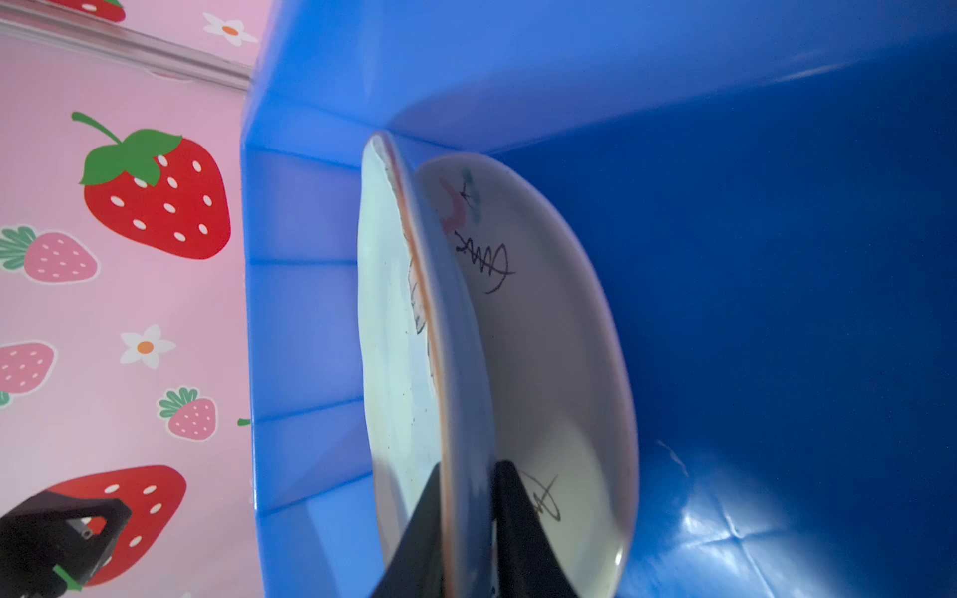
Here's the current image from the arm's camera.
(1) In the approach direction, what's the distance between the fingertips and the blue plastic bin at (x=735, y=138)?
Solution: Approximately 3 cm.
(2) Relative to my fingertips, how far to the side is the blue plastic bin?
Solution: Just about 7 cm right.
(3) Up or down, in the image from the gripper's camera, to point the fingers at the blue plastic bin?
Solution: Move up in the image.
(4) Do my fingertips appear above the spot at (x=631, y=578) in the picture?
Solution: Yes.
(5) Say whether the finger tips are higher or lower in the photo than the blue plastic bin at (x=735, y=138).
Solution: In the photo, the finger tips appear lower than the blue plastic bin at (x=735, y=138).
